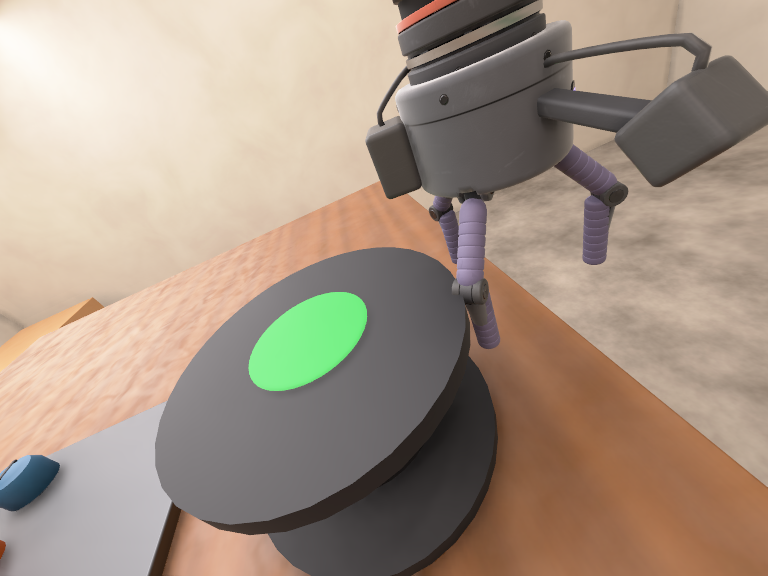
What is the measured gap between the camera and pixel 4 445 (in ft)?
1.36

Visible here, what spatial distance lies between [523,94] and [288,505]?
0.18 m

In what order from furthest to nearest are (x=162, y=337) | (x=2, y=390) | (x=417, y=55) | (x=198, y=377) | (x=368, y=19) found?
1. (x=368, y=19)
2. (x=2, y=390)
3. (x=162, y=337)
4. (x=198, y=377)
5. (x=417, y=55)

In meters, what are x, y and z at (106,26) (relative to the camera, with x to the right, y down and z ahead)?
(-1.340, -1.262, 1.474)

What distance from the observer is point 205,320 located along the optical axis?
492 millimetres

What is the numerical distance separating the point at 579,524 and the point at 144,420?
395mm

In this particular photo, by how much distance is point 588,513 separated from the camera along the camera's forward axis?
0.510 feet

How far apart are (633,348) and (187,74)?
7.930 ft

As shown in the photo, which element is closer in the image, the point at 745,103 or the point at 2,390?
the point at 745,103

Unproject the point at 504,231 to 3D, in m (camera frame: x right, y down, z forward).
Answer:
(0.766, -0.359, 1.941)

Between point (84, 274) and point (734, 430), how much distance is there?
3164 millimetres

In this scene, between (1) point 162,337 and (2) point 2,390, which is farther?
(2) point 2,390

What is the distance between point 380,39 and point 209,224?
153.9 cm

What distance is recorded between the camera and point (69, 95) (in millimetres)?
1564

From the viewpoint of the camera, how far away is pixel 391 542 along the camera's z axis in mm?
163

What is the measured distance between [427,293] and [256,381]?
0.10 metres

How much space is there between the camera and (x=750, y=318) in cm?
101.4

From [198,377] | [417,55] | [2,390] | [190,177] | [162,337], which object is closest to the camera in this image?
[417,55]

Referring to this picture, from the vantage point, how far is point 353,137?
196.3 centimetres

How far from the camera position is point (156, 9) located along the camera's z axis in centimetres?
148.4

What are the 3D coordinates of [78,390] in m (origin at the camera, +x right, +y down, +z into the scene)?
(-0.461, 0.155, 0.461)

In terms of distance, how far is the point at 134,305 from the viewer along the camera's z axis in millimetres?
683

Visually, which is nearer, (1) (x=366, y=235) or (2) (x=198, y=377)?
(2) (x=198, y=377)
